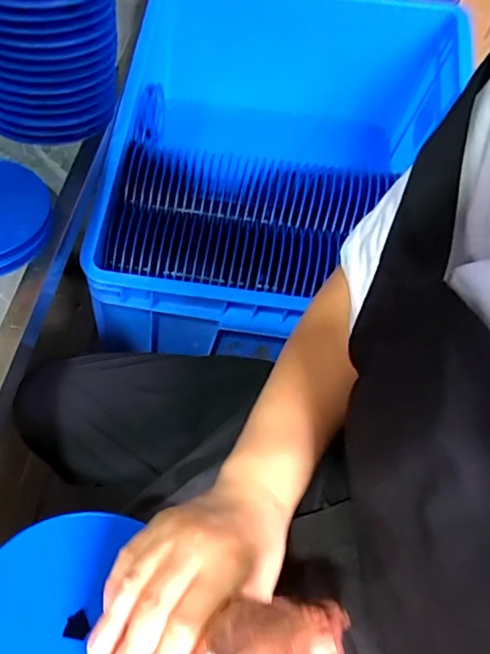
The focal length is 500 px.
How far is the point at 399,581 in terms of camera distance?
26.9 centimetres

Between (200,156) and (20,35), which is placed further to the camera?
(200,156)

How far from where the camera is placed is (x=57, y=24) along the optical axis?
0.58 meters

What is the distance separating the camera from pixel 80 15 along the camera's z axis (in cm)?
58.4

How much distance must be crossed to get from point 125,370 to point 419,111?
684mm

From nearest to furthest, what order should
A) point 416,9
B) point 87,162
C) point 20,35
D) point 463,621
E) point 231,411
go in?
point 463,621 → point 231,411 → point 20,35 → point 87,162 → point 416,9

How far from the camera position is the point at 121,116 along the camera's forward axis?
0.73m

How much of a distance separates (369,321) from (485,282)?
0.06m

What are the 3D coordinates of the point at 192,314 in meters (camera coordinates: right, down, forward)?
(-0.076, -0.008, 0.665)

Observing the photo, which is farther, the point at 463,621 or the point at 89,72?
the point at 89,72

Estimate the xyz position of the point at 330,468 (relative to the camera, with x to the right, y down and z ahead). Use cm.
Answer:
(6.0, 11.1, 38.0)

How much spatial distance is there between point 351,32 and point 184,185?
0.38 m

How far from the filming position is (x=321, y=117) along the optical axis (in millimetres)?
1024

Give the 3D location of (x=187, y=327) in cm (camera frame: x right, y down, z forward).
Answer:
(-8.8, 1.1, 70.9)

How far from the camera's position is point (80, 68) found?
0.62 m

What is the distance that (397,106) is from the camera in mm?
1010

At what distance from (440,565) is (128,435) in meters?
0.33

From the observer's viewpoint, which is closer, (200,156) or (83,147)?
(83,147)

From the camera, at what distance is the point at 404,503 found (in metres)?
0.27

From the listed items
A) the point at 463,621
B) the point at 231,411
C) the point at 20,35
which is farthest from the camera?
the point at 20,35

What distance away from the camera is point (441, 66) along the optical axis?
0.90 m

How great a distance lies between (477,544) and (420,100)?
2.801 feet

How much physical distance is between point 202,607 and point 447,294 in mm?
199
